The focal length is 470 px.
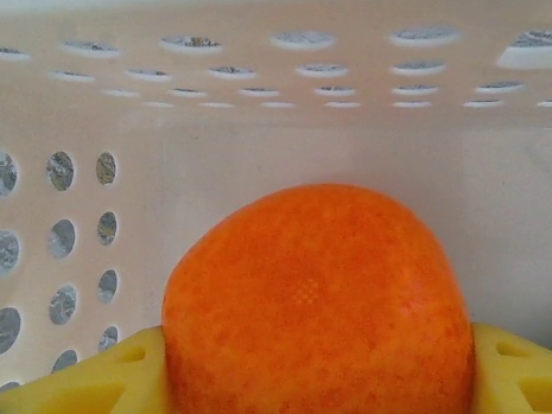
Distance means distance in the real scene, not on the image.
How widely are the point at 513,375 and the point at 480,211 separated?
50mm

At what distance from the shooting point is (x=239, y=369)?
77 mm

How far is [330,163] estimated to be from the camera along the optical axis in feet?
0.39

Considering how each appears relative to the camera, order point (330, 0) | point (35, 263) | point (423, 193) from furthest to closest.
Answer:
1. point (423, 193)
2. point (35, 263)
3. point (330, 0)

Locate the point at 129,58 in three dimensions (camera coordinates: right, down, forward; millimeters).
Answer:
(-22, -22, 69)

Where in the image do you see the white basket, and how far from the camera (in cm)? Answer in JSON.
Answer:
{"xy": [290, 152], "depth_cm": 12.2}

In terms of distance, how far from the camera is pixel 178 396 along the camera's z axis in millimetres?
70

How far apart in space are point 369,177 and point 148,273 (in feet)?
0.21

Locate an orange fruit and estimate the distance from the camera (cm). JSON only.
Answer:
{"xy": [318, 307], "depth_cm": 7.8}

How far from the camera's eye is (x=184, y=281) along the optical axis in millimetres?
88

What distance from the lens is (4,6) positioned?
53mm

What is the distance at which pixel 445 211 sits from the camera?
114 millimetres

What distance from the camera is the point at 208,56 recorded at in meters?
0.07

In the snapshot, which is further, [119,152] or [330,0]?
[119,152]

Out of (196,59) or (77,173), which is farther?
(77,173)

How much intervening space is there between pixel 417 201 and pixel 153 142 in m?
0.07

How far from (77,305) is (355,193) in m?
0.07

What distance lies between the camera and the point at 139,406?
0.07m

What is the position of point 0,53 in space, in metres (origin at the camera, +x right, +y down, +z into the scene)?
(-0.039, -0.022, 0.068)
